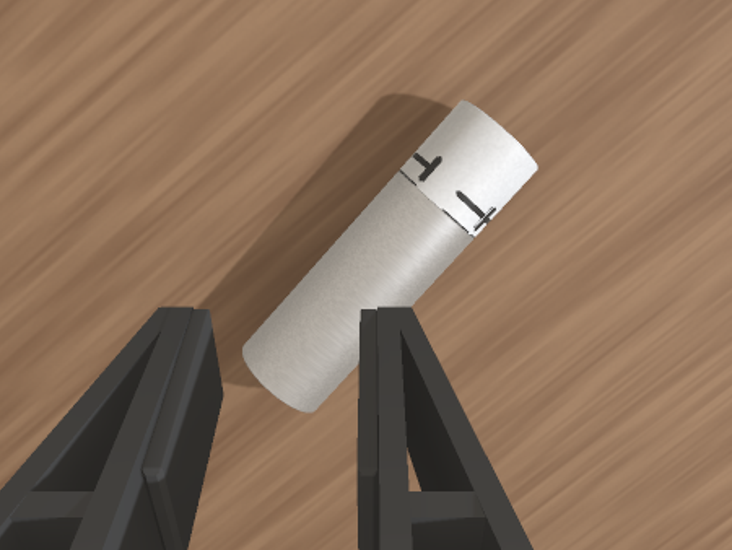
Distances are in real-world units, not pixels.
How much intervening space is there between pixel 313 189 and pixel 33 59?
62mm

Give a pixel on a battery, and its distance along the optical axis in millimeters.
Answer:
[389, 254], 141 millimeters

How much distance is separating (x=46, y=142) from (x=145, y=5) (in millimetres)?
35

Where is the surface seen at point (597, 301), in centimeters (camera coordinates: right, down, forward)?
(5.5, 0.6, 17.0)

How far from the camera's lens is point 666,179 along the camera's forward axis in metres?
0.164

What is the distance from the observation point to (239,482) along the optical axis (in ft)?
0.573

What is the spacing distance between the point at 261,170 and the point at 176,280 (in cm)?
3.1

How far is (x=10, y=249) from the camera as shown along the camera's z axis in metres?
0.154

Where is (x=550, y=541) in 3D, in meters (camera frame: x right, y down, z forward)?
(0.048, 0.069, 0.188)

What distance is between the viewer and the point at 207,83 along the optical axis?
0.149 meters

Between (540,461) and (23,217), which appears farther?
(540,461)

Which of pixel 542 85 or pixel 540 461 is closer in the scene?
pixel 542 85

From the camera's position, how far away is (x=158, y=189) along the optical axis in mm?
154

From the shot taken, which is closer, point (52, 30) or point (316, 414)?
point (52, 30)

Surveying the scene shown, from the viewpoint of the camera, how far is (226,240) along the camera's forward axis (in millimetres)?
158

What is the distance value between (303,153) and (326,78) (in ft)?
0.054

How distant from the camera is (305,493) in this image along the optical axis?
6.98 inches

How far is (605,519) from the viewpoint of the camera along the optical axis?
0.188m
